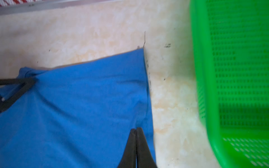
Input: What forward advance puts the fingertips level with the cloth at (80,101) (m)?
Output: approx. 0.133m
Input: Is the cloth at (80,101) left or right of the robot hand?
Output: left
